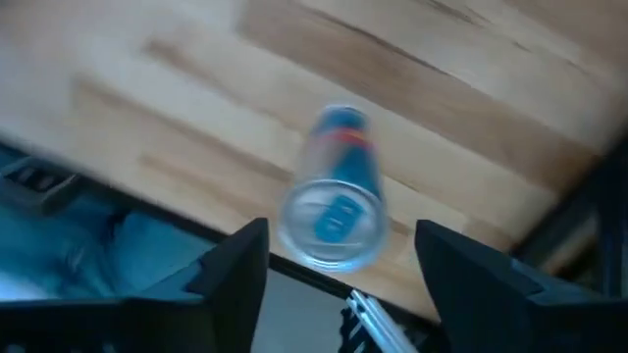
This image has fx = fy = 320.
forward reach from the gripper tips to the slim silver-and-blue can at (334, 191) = 39 millimeters.
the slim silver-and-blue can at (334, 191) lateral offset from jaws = 4 millimeters left.
